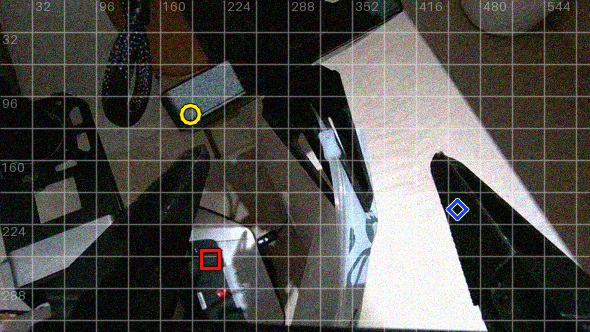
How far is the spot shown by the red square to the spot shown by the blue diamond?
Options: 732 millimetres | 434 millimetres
732 millimetres
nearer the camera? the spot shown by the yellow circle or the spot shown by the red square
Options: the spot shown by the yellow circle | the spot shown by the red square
the spot shown by the yellow circle
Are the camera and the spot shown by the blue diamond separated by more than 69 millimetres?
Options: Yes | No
Yes
